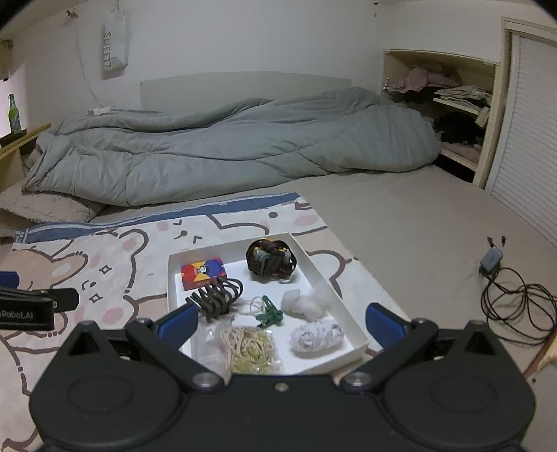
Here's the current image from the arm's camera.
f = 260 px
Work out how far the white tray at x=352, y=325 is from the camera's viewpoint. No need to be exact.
0.38 m
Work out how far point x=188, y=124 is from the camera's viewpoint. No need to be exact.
0.98 m
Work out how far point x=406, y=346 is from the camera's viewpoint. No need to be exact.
0.07 m
